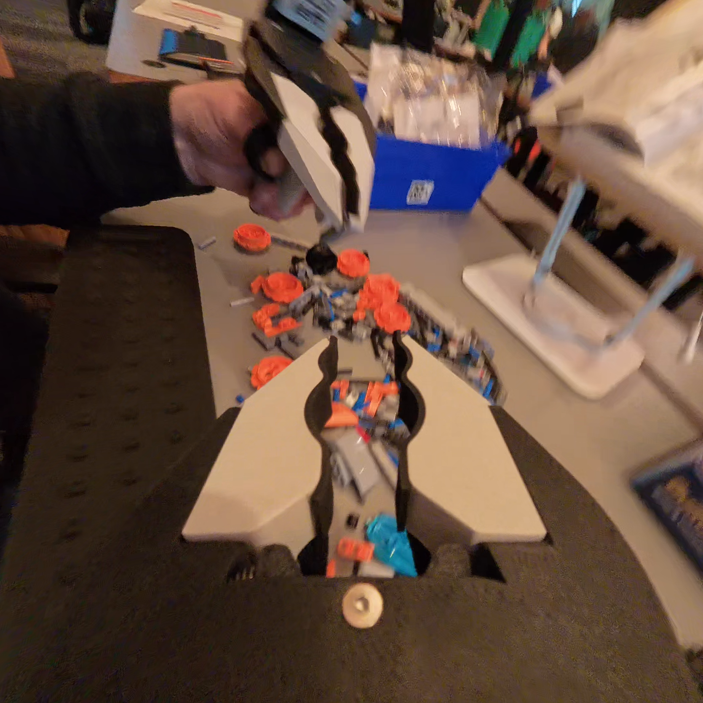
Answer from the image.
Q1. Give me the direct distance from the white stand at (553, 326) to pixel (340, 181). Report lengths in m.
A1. approximately 0.345 m

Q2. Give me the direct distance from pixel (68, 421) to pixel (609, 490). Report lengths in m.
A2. approximately 0.416 m

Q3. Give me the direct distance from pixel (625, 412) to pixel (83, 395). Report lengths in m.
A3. approximately 0.494 m

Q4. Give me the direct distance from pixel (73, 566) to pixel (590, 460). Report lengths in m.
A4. approximately 0.386 m

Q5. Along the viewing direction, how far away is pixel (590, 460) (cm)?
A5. approximately 30.3 cm

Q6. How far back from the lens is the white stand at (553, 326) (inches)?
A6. approximately 16.4 in

